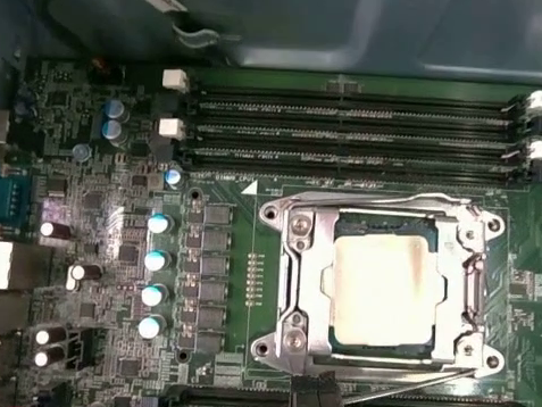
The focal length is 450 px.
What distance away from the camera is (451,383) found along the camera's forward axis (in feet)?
0.576

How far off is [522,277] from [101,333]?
17.5 centimetres

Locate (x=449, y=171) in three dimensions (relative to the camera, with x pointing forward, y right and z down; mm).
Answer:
(186, 75, -14)

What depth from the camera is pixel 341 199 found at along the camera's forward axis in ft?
0.604

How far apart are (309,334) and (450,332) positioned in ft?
0.183

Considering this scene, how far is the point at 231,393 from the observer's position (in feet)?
0.580

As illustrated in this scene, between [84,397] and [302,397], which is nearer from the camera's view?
[302,397]

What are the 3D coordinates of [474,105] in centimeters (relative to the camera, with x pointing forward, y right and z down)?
(19.0, 8.7, -4.2)

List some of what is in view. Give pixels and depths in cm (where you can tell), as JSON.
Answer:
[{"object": "thin wire lever", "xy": [424, 383]}, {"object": "cpu cover", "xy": [308, 283], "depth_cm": 17.8}]

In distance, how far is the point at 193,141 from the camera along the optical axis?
0.610 ft

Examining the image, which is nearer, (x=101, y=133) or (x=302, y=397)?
(x=302, y=397)

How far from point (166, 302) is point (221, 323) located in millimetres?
25

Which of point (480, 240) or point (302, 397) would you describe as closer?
point (302, 397)

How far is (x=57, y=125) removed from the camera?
196 millimetres

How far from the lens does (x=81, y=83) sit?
19.9cm

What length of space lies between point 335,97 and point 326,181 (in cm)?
3.6

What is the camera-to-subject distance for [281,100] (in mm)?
192

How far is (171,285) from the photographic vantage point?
185mm
